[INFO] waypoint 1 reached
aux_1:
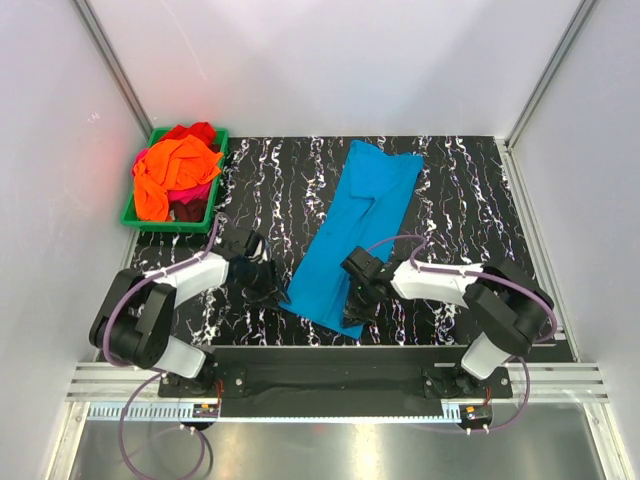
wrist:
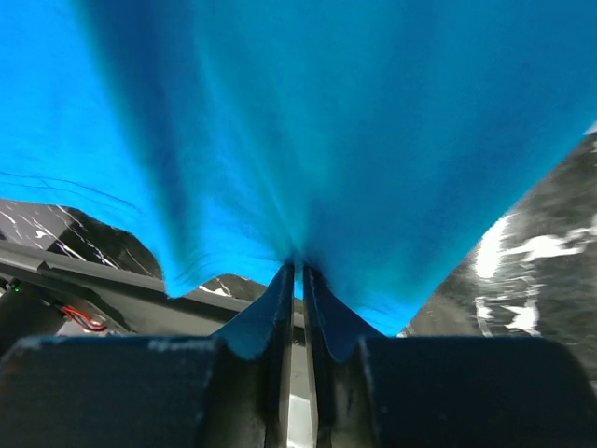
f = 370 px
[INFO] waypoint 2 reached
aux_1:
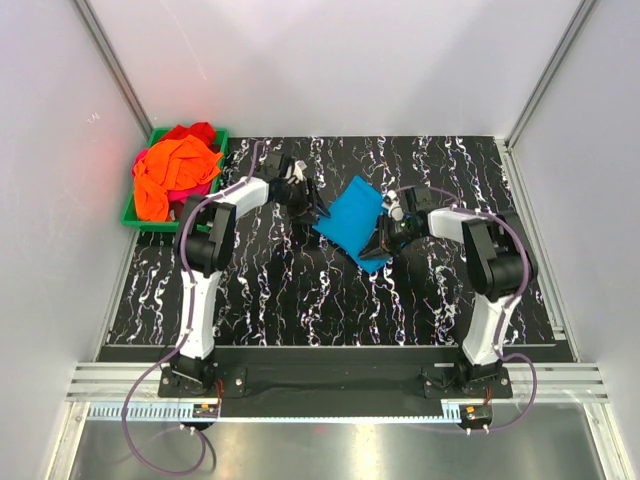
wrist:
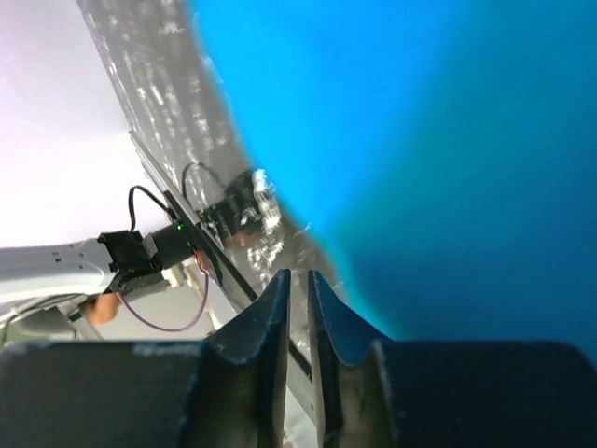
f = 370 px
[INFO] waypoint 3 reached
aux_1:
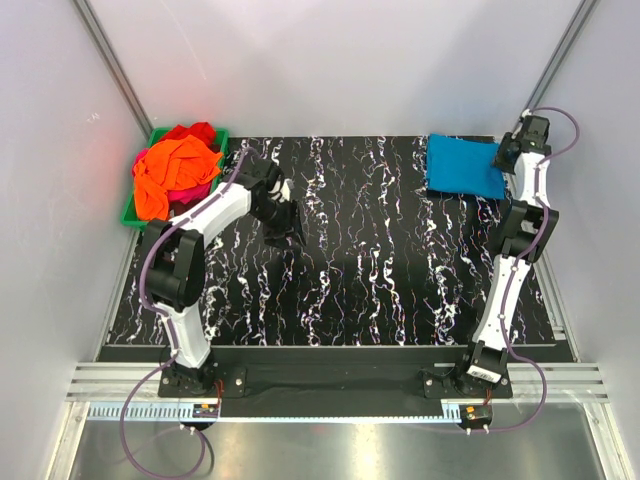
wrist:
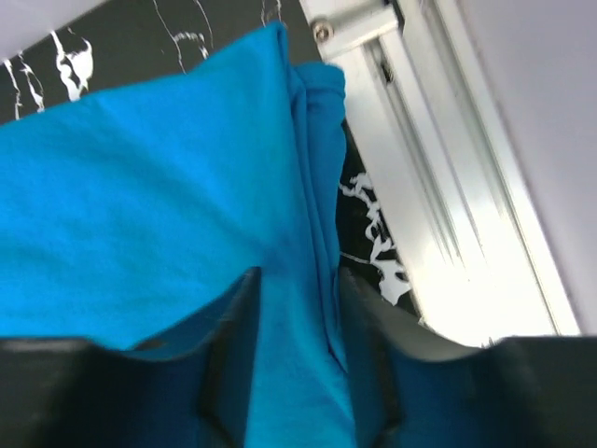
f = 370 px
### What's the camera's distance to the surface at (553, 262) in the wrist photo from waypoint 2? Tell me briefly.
The camera is 91 millimetres from the surface at (553, 262) in the wrist photo from waypoint 2.

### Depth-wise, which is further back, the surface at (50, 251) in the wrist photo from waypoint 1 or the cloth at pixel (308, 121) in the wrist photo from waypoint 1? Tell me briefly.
The surface at (50, 251) in the wrist photo from waypoint 1 is further.

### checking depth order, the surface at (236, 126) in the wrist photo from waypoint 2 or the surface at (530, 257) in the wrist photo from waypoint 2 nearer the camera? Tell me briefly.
Pretty sure it's the surface at (530, 257) in the wrist photo from waypoint 2.

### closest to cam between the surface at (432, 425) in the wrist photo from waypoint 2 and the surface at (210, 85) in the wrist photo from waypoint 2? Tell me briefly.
The surface at (432, 425) in the wrist photo from waypoint 2 is closer to the camera.

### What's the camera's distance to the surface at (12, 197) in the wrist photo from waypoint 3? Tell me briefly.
The surface at (12, 197) in the wrist photo from waypoint 3 sits about 164 millimetres away.

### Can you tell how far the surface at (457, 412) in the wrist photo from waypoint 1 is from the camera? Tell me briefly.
30 millimetres.

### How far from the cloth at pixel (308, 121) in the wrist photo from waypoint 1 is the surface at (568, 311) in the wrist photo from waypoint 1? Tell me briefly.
About 100 millimetres, straight-line.

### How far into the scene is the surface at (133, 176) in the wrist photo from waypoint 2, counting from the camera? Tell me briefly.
Close to 821 millimetres.

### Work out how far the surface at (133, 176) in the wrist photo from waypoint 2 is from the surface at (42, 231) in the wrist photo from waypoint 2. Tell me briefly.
222 millimetres

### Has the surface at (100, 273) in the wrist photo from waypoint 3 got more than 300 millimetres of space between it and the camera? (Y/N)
N

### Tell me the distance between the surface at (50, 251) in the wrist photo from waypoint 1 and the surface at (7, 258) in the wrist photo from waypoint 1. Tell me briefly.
Around 116 millimetres, point to point.

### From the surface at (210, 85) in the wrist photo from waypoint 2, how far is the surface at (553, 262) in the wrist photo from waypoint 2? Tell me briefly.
approx 216 millimetres

